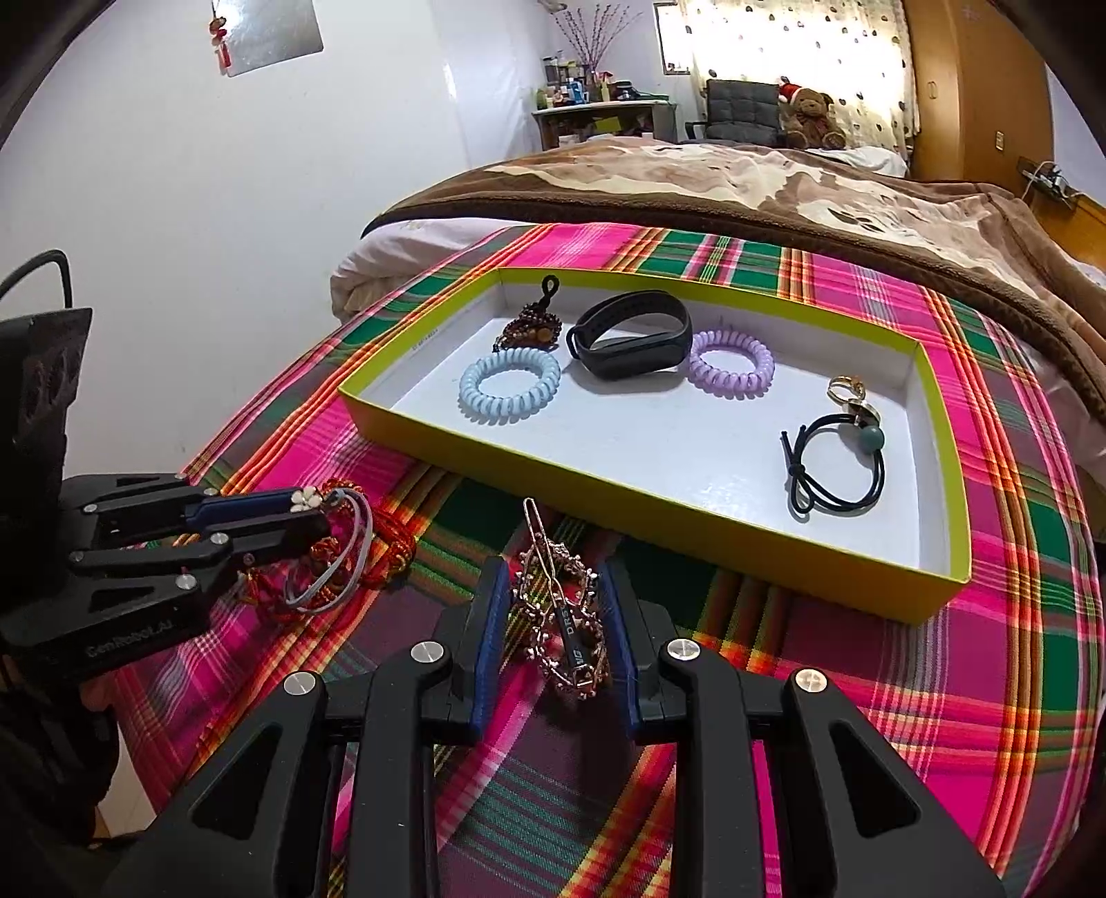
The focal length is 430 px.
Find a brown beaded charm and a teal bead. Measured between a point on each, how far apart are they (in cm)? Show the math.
Brown beaded charm: pixel (536, 329), depth ~ 23.7 cm
Teal bead: pixel (873, 438), depth ~ 14.8 cm
Gap in the image plane ~ 16.4 cm
Depth gap = 23.7 - 14.8 = 8.9 cm
Distance = sqrt(gap in the image plane**2 + depth gap**2) = sqrt(16.4**2 + 8.9**2) = 18.7 cm
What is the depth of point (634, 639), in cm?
8.2
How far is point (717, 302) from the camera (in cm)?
21.6
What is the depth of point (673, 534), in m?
0.135
